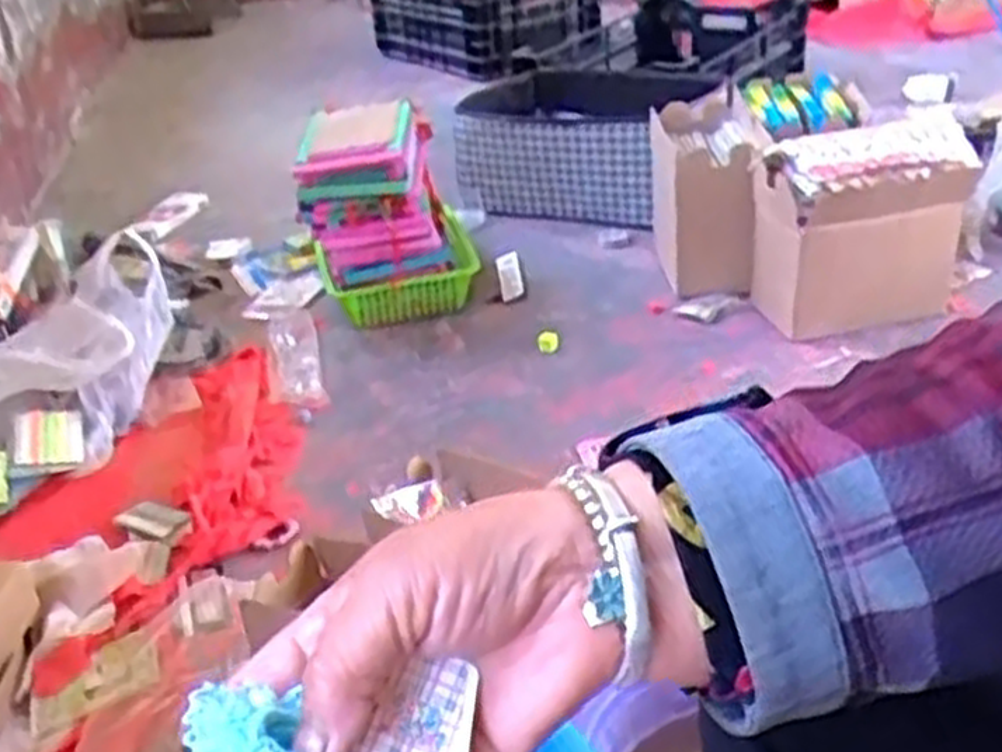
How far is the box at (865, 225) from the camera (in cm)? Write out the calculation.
Endpoints: (752, 172), (982, 172)
Real size ≈ 30.8 cm
Size in pixels = 982 − 752 = 230 px
Focal length ≈ 1060 px
Distance = focal length × real size ÷ size in pixels = 1060 × 30.8 ÷ 230 = 141.9 cm
